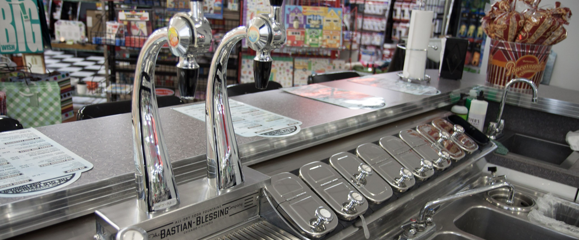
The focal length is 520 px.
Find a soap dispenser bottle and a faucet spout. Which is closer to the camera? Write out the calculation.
Soap dispenser bottle: pixel (478, 111), depth ~ 190.0 cm
Faucet spout: pixel (151, 133), depth ~ 97.8 cm
Depths: 97.8 < 190.0
Closer: faucet spout
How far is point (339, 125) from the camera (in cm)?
153.5
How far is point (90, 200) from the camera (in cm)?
107.5
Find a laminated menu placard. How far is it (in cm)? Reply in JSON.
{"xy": [250, 120], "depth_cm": 148.4}
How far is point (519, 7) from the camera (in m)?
2.025
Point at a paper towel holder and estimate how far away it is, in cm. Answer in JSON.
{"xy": [414, 79], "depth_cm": 218.3}
